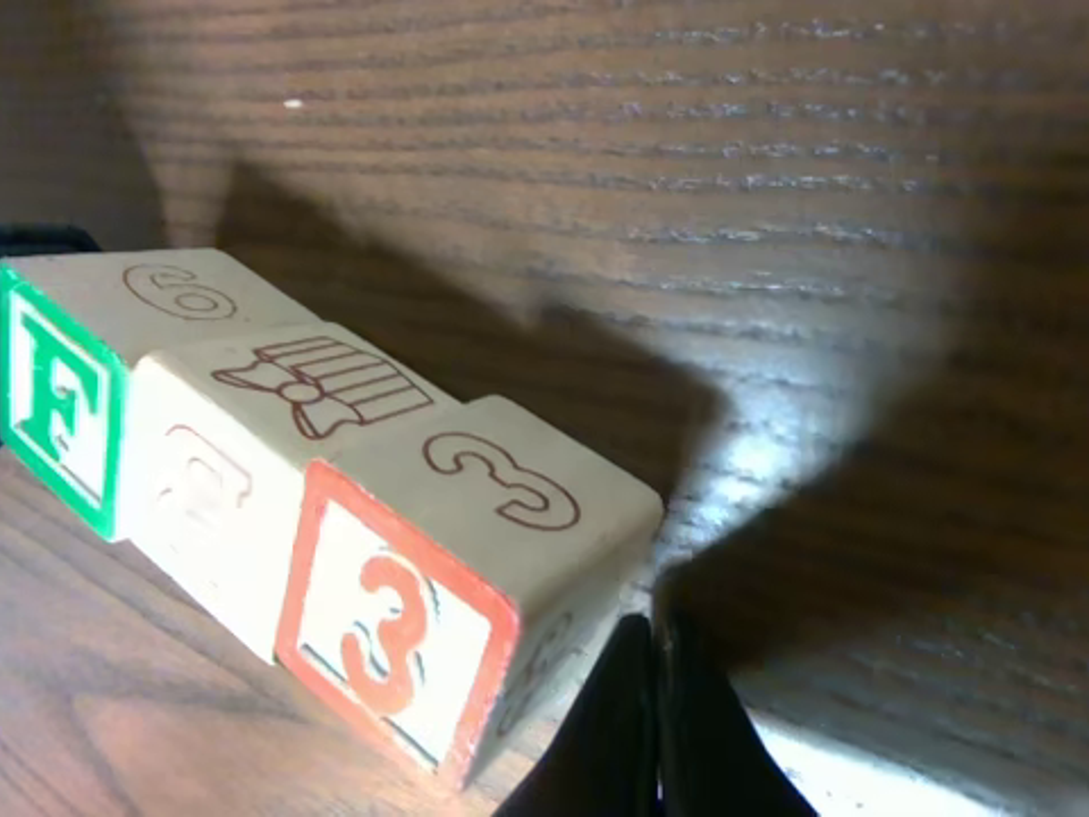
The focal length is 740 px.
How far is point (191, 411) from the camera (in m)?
0.084
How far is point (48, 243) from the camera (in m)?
0.119
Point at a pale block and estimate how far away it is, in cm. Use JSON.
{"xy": [94, 307], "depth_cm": 9.4}
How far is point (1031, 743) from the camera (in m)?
0.077
